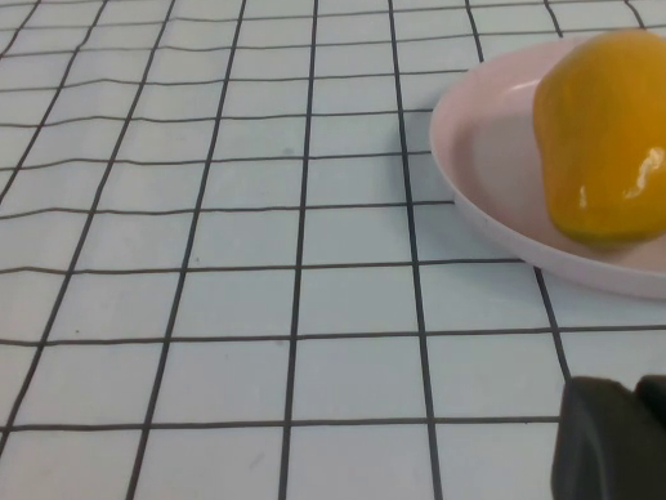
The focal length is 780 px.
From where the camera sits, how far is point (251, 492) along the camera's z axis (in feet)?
0.81

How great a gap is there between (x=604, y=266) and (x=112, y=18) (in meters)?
0.38

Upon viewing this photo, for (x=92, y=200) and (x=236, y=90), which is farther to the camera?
(x=236, y=90)

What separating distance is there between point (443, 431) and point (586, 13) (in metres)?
0.33

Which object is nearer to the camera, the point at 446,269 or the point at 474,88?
the point at 446,269

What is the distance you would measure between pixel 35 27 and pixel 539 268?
0.38m

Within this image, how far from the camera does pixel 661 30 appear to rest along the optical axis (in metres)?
0.47

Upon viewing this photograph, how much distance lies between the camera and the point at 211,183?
0.38 meters

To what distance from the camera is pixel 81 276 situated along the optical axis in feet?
1.09

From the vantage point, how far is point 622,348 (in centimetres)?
28.5

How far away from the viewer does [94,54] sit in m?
0.49

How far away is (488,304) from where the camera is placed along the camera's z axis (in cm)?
30.5

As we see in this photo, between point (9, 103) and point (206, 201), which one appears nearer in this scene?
point (206, 201)

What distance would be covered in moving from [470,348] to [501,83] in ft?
0.58

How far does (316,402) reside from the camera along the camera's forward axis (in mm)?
273

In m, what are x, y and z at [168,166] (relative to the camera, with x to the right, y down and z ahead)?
(-0.082, -0.042, 0.392)

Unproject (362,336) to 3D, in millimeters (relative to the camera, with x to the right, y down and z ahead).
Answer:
(11, 33, 296)

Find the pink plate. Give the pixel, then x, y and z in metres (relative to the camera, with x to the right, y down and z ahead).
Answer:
(482, 190), at (0.068, -0.027, 0.358)
